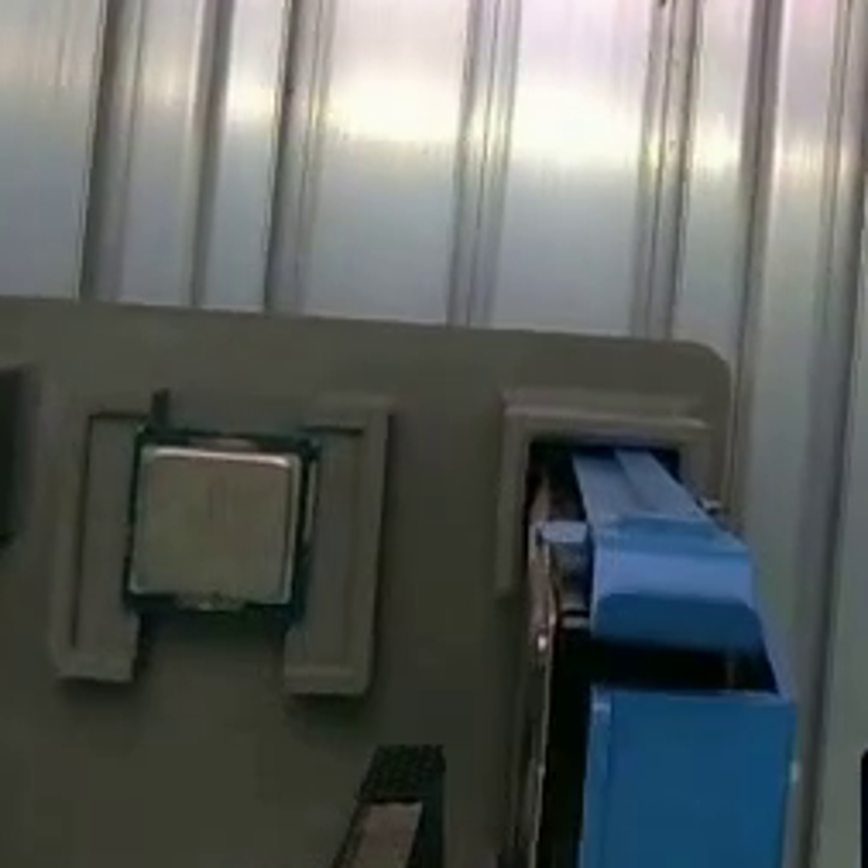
For a two-finger grasp, how wide is the small square silver chip? approx. 3.2 cm
Please tell me the depth of the small square silver chip as seen from the camera. approx. 27.2 cm
